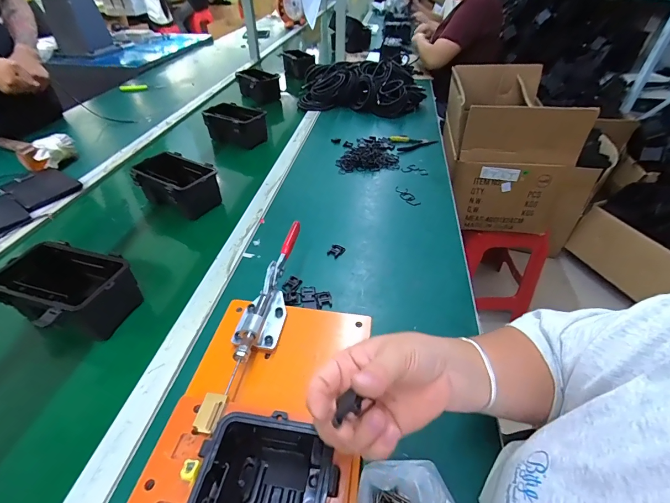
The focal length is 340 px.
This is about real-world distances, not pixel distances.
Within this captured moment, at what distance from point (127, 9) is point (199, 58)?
25.08 inches

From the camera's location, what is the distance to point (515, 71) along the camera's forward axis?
4.120 feet

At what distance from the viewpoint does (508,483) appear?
0.909 ft

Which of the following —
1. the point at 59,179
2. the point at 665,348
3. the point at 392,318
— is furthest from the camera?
the point at 59,179

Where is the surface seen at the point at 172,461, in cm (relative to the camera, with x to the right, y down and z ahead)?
(-12.9, 16.7, 26.8)

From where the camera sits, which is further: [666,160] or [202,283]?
[666,160]

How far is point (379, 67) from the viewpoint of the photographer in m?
1.235

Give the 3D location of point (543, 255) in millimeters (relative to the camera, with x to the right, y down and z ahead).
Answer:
(731, 14, 1182)

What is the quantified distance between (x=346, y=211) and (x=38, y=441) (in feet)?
1.951

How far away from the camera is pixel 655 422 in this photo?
0.696 ft

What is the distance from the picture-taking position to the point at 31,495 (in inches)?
15.49

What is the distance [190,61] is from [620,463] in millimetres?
2407

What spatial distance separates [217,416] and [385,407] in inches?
5.69

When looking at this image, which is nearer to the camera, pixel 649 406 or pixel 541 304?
pixel 649 406

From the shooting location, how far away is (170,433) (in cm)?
28.4

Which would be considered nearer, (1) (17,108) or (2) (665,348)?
(2) (665,348)

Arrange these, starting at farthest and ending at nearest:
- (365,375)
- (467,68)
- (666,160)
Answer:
(666,160), (467,68), (365,375)

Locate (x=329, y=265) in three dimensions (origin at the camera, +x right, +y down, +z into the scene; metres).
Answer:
(-0.010, 0.024, 0.596)

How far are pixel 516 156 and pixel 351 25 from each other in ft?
4.280

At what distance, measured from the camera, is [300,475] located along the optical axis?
0.320m

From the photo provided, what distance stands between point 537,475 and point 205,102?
1555 millimetres

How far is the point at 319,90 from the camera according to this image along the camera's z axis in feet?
4.049

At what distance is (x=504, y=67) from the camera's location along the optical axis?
121.7cm
